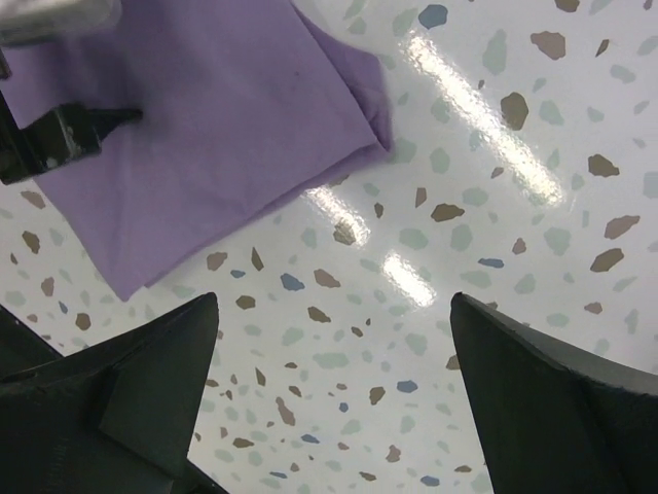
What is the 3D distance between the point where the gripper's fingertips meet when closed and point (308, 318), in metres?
0.164

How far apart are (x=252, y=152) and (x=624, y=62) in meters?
0.222

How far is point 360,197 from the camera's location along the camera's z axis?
26.9 cm

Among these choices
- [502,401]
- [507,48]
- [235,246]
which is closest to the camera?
[502,401]

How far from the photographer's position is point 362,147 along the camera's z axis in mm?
257

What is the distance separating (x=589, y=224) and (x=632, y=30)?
107mm

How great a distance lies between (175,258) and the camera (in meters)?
0.307

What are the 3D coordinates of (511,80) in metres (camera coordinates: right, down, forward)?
(0.100, -0.099, 0.229)

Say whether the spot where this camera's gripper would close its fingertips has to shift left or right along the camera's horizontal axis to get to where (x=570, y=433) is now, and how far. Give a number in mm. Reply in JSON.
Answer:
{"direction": "right", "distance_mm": 45}

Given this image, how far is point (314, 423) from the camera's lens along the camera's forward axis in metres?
0.345

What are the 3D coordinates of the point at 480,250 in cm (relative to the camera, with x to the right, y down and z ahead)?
(9.5, -0.2, 26.7)

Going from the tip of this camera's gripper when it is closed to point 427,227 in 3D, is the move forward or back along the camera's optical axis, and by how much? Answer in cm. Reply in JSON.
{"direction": "forward", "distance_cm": 11.9}

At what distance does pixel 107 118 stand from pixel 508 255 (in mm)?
256

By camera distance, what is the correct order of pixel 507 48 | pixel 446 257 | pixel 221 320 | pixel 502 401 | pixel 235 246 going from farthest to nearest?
1. pixel 221 320
2. pixel 235 246
3. pixel 446 257
4. pixel 507 48
5. pixel 502 401

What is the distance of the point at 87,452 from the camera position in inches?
2.89

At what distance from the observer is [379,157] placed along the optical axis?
10.14 inches

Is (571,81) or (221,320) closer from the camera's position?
(571,81)

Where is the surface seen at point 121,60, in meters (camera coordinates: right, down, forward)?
(-0.142, -0.127, 0.263)

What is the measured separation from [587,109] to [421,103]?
0.307ft

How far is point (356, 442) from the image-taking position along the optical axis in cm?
34.4

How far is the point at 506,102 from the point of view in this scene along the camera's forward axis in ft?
0.766

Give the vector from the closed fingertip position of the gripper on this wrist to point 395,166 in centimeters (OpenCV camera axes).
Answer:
(3.8, -7.3, 10.8)

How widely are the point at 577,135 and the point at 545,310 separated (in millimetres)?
115

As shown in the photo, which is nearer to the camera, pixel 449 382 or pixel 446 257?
pixel 446 257

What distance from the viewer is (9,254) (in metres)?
0.337

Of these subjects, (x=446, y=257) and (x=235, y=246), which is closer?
(x=446, y=257)
